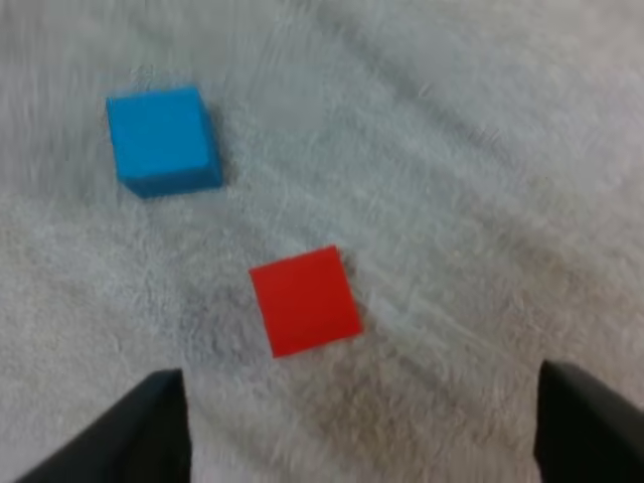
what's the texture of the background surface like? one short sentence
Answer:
It's a mottled grey, fabric-like surface with soft wrinkles.
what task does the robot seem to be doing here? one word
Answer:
Grasping
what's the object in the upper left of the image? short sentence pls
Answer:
It's a plain blue cube.
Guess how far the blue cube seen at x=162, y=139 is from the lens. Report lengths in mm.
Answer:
About 260 mm.
